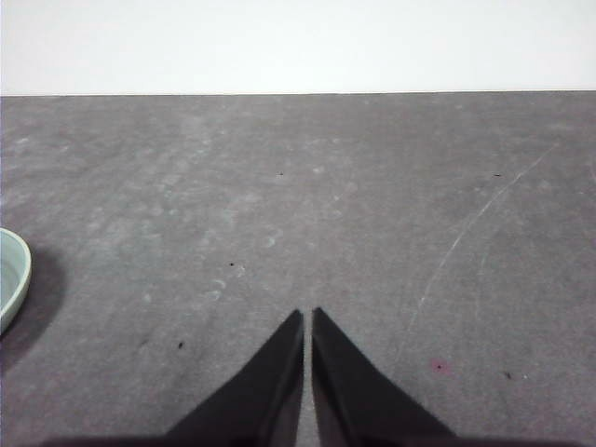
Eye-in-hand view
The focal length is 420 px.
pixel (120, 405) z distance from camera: 9 in.
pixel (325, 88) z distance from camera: 27 in.
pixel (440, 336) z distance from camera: 11 in.
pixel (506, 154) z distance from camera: 19 in.
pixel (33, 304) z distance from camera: 12 in.
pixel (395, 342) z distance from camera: 10 in.
